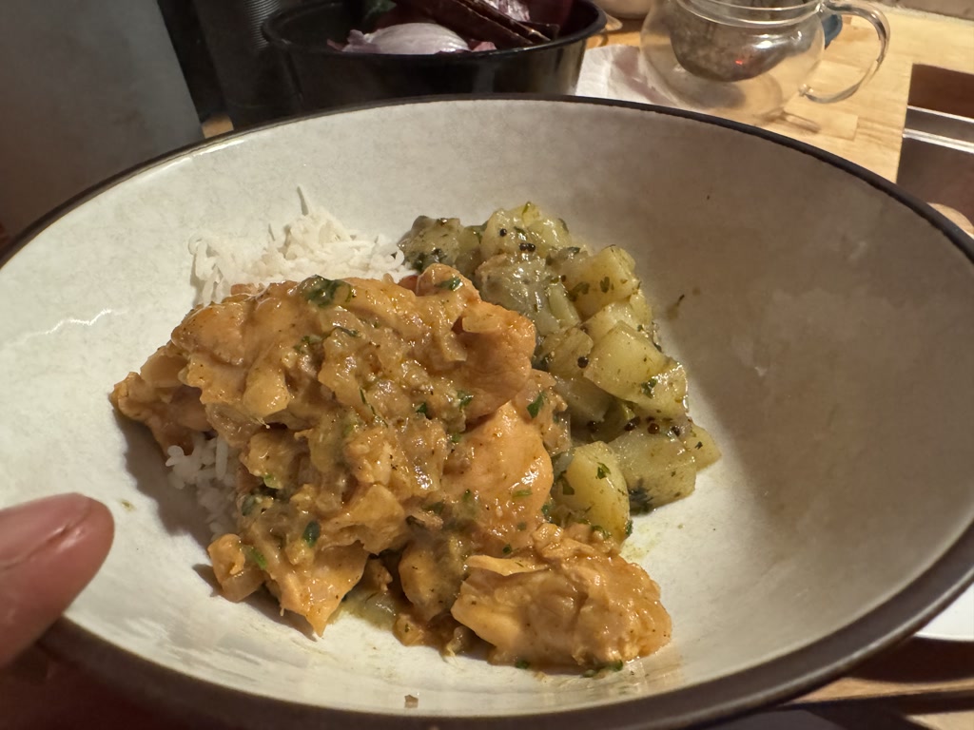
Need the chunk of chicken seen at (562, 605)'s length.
Approximately 53 mm
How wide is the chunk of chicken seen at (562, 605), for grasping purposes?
Approximately 32 mm
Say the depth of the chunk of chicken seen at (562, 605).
Approximately 238 mm
